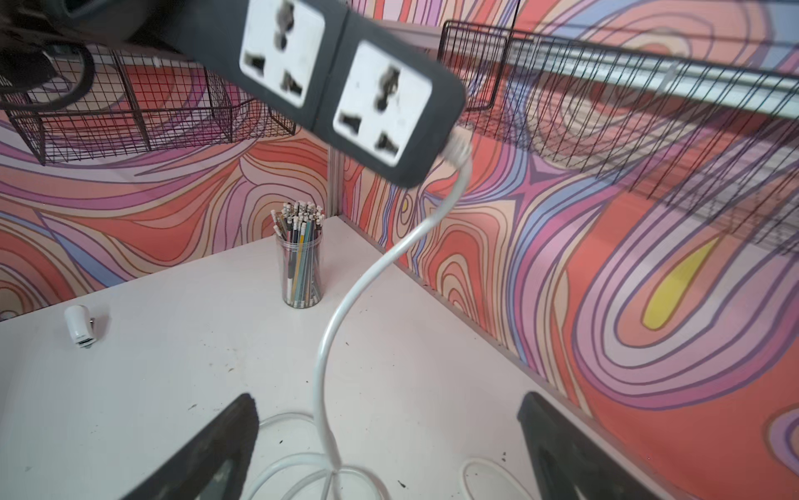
Question: How far must I push the gripper forward so the fingertips line up with the pen cup at <298, 256>?
Answer: 376 millimeters.

Question: Must the end effector translate rightward to align with the pen cup at <298, 256>?
Answer: No.

